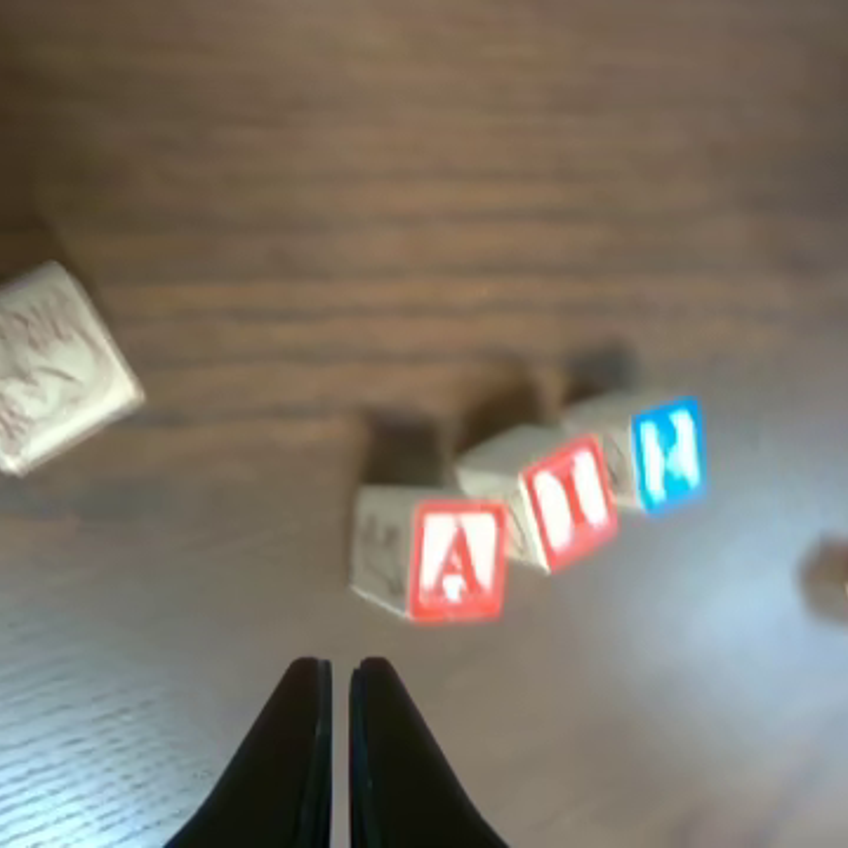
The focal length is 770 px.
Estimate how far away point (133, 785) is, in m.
0.191
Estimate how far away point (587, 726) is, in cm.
26.9
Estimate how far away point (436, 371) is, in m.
0.227
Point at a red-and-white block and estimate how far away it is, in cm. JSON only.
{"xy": [432, 533], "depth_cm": 19.1}
